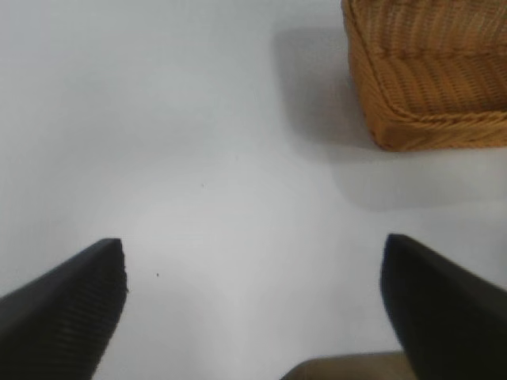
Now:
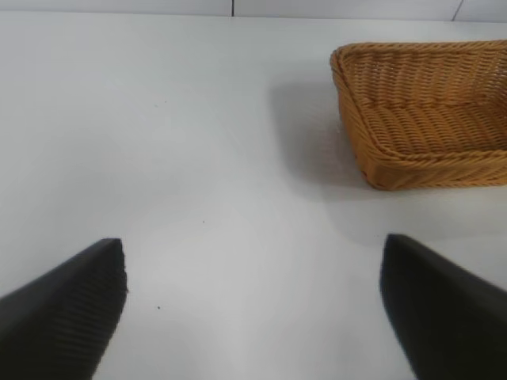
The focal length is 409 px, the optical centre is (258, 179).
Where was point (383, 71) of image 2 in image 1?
[398, 16]
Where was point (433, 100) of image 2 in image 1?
[450, 50]
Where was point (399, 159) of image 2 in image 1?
[412, 120]
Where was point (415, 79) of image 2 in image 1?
[433, 26]
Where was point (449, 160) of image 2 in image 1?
[466, 122]
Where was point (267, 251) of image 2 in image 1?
[267, 215]
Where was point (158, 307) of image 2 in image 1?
[157, 274]
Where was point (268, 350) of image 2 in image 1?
[267, 317]
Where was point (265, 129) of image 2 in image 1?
[267, 81]
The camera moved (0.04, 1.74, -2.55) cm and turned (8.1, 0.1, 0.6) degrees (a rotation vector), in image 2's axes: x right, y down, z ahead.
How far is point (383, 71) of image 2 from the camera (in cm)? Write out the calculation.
Match in image 1: (398, 16)
Lens distortion: small
Without the rotation = (398, 16) rotated by (-8.1, -0.1, -0.6) degrees = (390, 79)
Shift in y = 79 - 71 = 8 px, too small to triangulate
Estimated depth: about 51.7 cm
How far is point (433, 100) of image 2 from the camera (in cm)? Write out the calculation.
Match in image 1: (450, 50)
Lens distortion: small
Without the rotation = (450, 50) rotated by (-8.1, -0.1, -0.6) degrees = (442, 109)
Shift in x = 442 - 433 = 9 px, too small to triangulate
Estimated depth: about 55.5 cm
